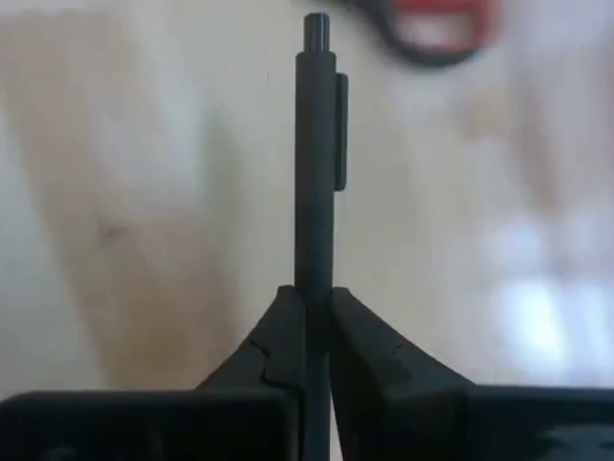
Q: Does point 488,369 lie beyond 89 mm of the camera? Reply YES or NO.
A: YES
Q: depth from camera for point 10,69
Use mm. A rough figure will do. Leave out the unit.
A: 95
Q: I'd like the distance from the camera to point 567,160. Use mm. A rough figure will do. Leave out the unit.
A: 258
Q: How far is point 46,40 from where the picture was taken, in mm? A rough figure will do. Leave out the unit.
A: 100
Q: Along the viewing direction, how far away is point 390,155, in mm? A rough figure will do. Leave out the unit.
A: 171
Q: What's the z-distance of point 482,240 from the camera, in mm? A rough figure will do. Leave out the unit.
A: 207
